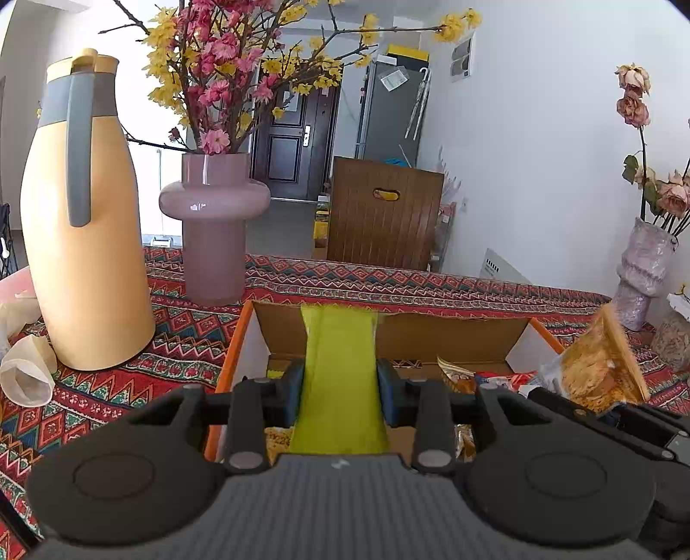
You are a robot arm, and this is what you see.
Query: which one is more distant the green packet @ (339, 366) or the cardboard box @ (453, 332)
[A] the cardboard box
[B] the green packet
Result: [A] the cardboard box
Query: Depth of the yellow thermos jug @ (82, 224) from the viewer?
[A] 19.3 cm
[B] 9.7 cm
Result: [A] 19.3 cm
Query: So how far away from us is the spot at (558, 52) in this picture?
[A] 80.0 cm
[B] 317.9 cm
[C] 159.4 cm
Result: [A] 80.0 cm
Query: closer one? the spot at (362, 374) / the spot at (566, 119)
[A] the spot at (566, 119)
[B] the spot at (362, 374)
Result: [B] the spot at (362, 374)
Query: Which one is less deep in the scene, the spot at (247, 427) or the spot at (562, 156)?
[A] the spot at (562, 156)
[B] the spot at (247, 427)
Result: [B] the spot at (247, 427)
Query: So how far away from us is the spot at (191, 140) in this picture?
[A] 8.3 cm
[B] 60.5 cm
[C] 31.1 cm
[D] 16.0 cm
Result: [C] 31.1 cm
Query: Depth reading at the spot at (334, 49)?
[A] 198.4 cm
[B] 115.6 cm
[C] 340.4 cm
Result: [C] 340.4 cm
